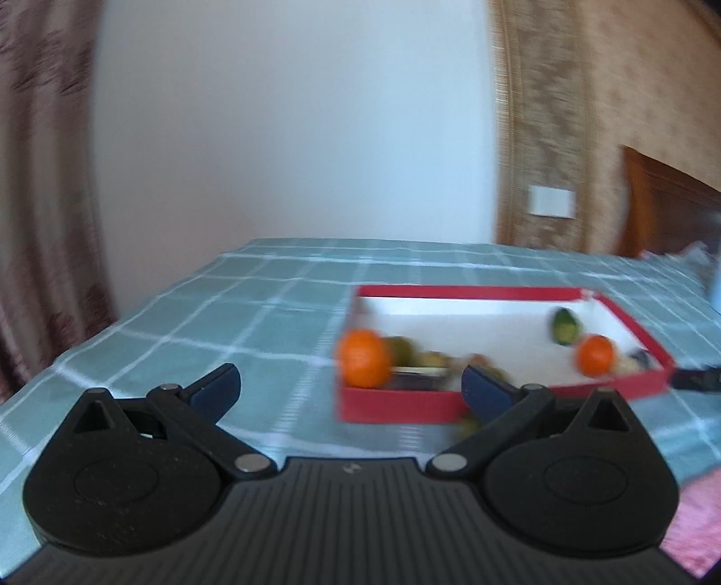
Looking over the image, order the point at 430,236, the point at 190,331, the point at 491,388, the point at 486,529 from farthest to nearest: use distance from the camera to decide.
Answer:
the point at 430,236 > the point at 190,331 > the point at 491,388 > the point at 486,529

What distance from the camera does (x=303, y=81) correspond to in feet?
2.603

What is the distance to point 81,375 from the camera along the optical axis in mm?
248

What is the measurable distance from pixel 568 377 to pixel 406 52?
92.3 cm

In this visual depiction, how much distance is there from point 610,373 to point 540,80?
942 mm

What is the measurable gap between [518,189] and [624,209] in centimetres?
58.8

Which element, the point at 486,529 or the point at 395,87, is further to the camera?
the point at 395,87

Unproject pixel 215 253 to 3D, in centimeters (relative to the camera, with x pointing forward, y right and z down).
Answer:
(91.8, -39.6, -9.3)

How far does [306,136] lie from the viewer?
0.846m

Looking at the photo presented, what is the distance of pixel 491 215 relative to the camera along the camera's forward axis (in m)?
0.905

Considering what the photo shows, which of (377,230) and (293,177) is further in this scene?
(377,230)

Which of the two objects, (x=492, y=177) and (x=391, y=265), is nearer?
(x=391, y=265)

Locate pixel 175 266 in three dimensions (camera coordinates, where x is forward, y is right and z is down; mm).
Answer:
(914, -530, -56)

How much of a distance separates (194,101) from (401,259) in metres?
0.730

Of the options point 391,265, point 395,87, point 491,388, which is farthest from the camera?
point 395,87

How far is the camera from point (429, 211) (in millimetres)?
948

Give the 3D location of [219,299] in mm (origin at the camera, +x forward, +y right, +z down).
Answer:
(436, -181, 20)

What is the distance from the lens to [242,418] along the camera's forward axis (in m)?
0.226

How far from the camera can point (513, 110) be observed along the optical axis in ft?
2.573

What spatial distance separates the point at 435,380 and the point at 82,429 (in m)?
0.203

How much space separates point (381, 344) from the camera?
220mm

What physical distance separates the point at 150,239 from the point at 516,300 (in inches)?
37.91

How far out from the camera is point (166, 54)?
2.307 feet
